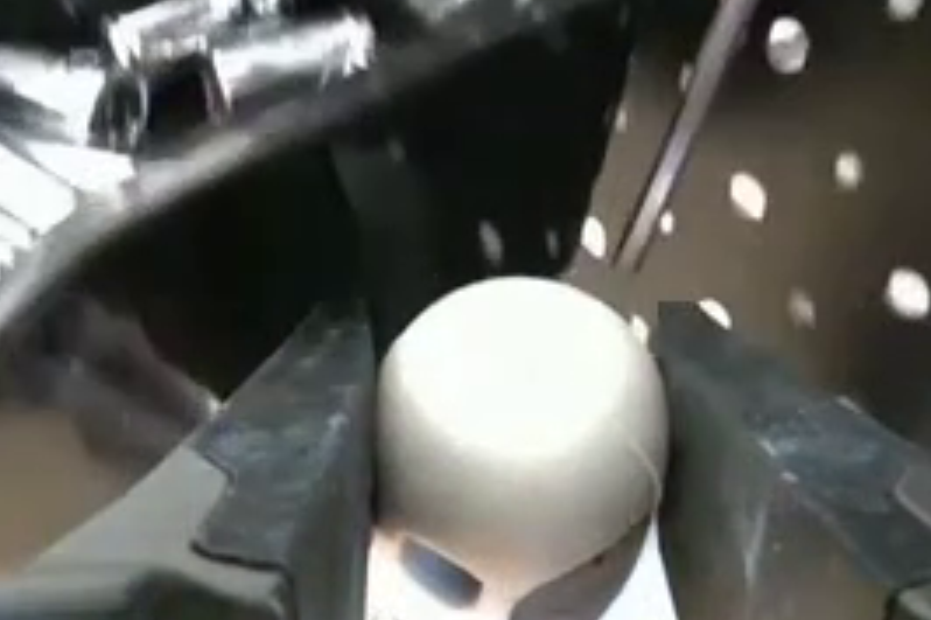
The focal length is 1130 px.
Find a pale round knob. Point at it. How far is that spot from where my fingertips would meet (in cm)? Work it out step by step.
Where the fingertips would meet: pixel (519, 346), depth ≈ 10.9 cm
Pale round knob: pixel (519, 394), depth ≈ 9.0 cm
Ahead = object depth − fingertip depth = 9.0 − 10.9 = -1.9 cm
Right of the fingertips ≈ -0.2 cm
Down from the fingertips ≈ 0.1 cm
Distance = √(ahead² + right² + down²) = √((-1.9)² + (-0.2)² + 0.1²) = 1.9 cm
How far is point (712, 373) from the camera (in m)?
0.088
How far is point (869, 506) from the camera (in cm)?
6.7
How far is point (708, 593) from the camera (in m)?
0.084
